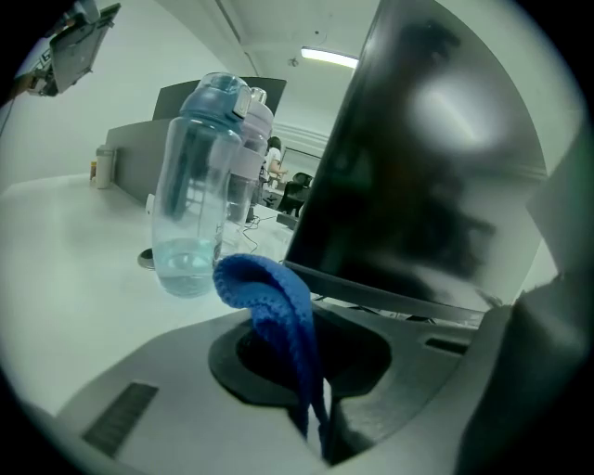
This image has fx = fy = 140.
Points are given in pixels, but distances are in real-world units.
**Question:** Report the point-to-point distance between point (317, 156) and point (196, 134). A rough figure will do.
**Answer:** 340 cm.

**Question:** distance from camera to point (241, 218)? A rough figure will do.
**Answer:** 24 cm.

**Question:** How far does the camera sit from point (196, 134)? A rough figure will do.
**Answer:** 9 cm.

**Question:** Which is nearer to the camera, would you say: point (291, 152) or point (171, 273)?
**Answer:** Point (171, 273).

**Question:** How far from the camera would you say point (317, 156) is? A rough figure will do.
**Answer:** 296 cm.

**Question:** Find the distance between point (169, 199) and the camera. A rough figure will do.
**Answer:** 11 cm.

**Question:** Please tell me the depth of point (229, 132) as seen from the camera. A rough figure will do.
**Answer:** 11 cm.

